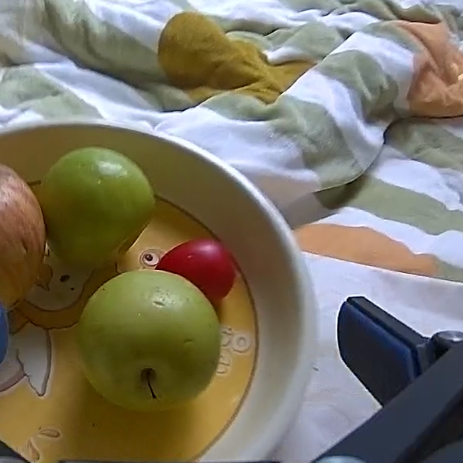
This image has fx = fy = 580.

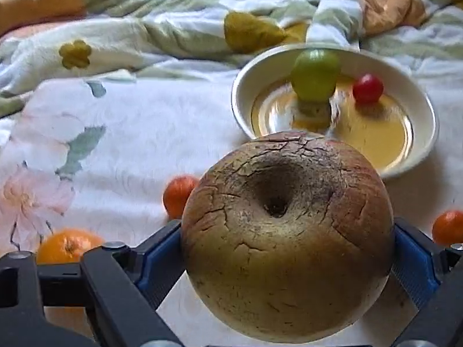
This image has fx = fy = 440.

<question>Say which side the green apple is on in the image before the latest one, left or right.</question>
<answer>left</answer>
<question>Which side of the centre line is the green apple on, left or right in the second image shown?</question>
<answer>right</answer>
